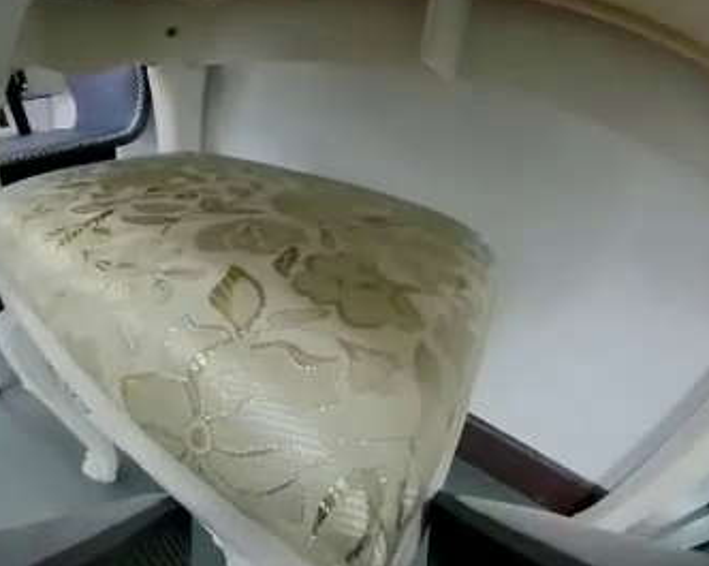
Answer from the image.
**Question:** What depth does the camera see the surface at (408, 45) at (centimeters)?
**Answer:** 37.7

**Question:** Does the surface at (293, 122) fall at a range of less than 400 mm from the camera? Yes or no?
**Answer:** no

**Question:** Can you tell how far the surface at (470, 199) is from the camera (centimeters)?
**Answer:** 40.4

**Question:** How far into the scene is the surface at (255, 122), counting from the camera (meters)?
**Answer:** 0.531

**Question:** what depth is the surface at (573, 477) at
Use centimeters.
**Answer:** 39.5

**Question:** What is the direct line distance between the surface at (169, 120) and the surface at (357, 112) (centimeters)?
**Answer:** 34.8

